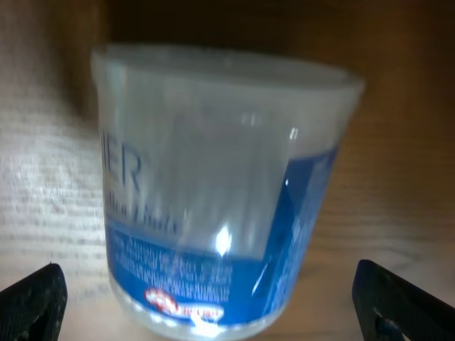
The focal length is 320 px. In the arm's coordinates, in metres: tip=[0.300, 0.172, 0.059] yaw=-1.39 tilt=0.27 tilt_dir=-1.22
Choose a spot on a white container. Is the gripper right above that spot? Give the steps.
White container: at (225, 121)
Where the gripper would land: (196, 272)
Offset right in the image ≈ 0.008 m
Offset up in the image ≈ 0.048 m
Image right, in the arm's axes = (cos(yaw), sin(yaw)) = (cos(-1.39), sin(-1.39)) = (0.180, -0.984)
Image up, in the arm's axes = (-sin(yaw), cos(yaw)) = (0.984, 0.180)
Move = offset right × image right + offset up × image up = 0.008 × (0.180, -0.984) + 0.048 × (0.984, 0.180) = (0.049, 0.001) m
New position = tip + move = (0.300, 0.172) + (0.049, 0.001) = (0.349, 0.173) m
Length of the move = √(0.049² + 0.001²) = 0.049 m
Lined up (within 0.02 m)? 0.049 ≥ 0.02, so no
